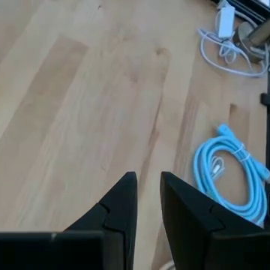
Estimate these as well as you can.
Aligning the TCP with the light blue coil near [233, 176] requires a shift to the right.
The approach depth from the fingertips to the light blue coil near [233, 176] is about 257 millimeters.
